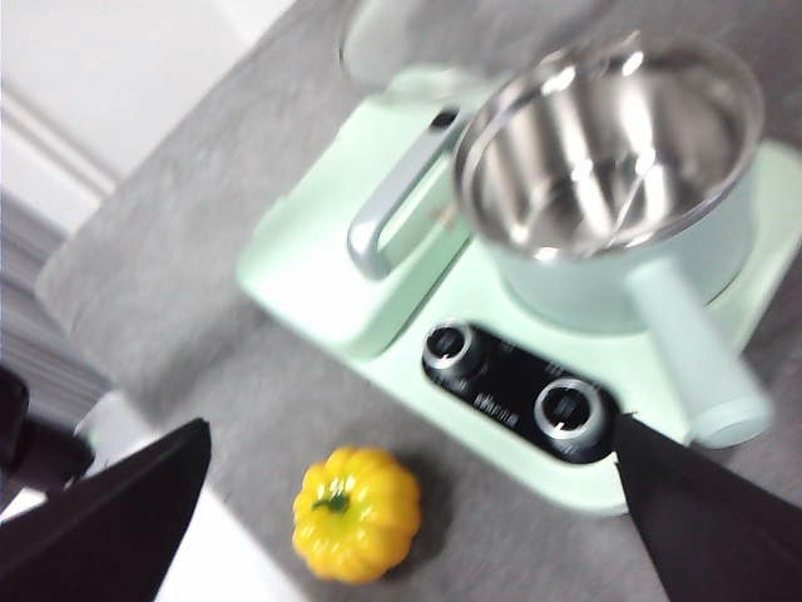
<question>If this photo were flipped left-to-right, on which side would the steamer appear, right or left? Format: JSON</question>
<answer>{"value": "left"}</answer>
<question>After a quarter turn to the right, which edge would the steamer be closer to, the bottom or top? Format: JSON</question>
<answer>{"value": "bottom"}</answer>
